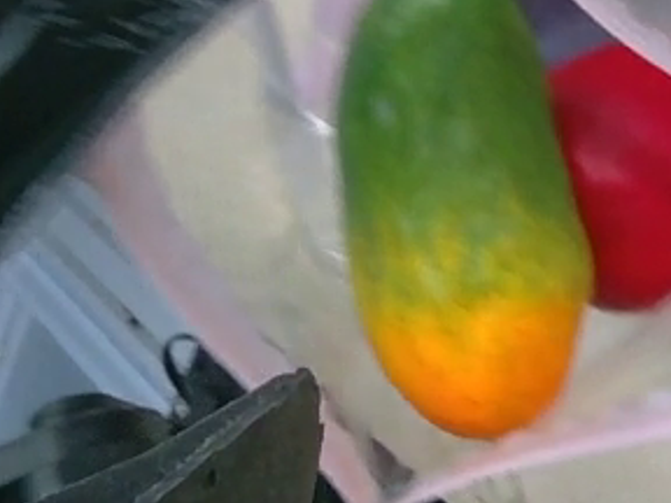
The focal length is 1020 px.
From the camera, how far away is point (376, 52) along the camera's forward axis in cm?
23.0

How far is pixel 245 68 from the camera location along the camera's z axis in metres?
0.56

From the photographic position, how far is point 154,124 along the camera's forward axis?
612 millimetres

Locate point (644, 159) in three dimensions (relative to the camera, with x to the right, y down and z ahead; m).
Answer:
(0.077, -0.023, 0.246)

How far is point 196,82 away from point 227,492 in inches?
19.30

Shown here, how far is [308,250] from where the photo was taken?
51.4cm

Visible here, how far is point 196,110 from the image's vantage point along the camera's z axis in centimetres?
58.6

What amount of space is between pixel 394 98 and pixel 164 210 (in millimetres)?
54

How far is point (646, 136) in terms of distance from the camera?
0.25 meters

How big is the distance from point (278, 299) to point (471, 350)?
0.30 meters

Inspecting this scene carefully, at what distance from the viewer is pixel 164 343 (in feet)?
1.93

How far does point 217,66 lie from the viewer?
57.4 centimetres

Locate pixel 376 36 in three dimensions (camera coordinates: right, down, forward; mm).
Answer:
(10, -48, 231)

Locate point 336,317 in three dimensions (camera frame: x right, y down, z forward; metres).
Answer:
(0.003, 0.031, 0.494)

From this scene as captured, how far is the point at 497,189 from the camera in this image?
22.5 centimetres
